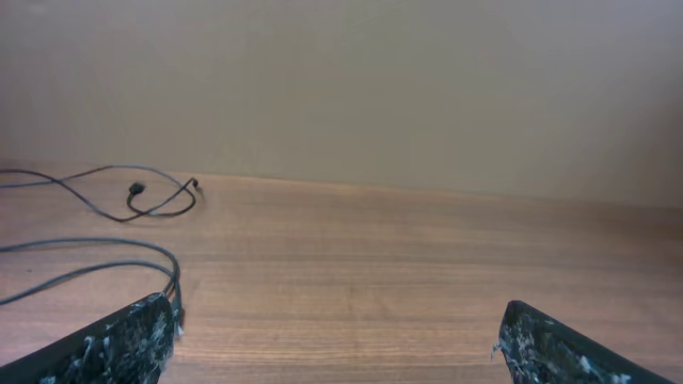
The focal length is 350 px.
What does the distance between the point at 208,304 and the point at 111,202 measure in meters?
0.258

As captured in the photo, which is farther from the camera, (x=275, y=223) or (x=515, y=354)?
(x=275, y=223)

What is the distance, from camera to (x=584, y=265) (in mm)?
501

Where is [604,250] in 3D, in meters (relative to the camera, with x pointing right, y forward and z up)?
(0.421, 0.549, -0.091)

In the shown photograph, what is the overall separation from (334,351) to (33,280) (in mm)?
304

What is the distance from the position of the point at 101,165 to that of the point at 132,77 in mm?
165

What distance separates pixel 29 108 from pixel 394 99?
57.7cm

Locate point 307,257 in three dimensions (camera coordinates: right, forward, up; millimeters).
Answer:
(-43, 430, -80)

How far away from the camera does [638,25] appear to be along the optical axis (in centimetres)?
57.0

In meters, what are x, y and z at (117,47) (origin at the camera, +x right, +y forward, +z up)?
(-0.333, 0.508, 0.216)

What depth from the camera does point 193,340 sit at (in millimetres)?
301

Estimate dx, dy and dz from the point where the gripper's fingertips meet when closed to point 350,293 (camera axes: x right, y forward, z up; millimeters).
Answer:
(10, 287, -78)

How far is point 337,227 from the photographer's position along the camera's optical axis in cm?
50.5

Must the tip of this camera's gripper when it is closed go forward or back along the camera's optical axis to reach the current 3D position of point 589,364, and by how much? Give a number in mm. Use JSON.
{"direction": "back", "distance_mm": 31}

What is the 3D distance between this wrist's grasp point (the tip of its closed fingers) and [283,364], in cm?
23.2

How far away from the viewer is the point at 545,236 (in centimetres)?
56.3

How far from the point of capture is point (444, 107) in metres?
0.599

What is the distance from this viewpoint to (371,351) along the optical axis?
31.7 cm

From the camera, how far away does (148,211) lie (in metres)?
0.472

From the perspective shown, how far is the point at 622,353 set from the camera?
35.5 cm

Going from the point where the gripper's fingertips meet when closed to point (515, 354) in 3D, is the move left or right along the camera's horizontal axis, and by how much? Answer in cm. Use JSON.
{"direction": "right", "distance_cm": 4.6}

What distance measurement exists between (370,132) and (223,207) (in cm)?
27.6

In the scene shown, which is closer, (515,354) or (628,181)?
(515,354)

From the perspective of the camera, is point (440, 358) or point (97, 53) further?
point (97, 53)

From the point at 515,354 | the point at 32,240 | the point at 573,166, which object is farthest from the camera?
the point at 573,166

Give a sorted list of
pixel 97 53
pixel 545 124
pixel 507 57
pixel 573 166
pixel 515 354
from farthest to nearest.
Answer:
pixel 573 166 > pixel 545 124 > pixel 507 57 > pixel 97 53 > pixel 515 354

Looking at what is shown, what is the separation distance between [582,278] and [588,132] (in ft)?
1.066
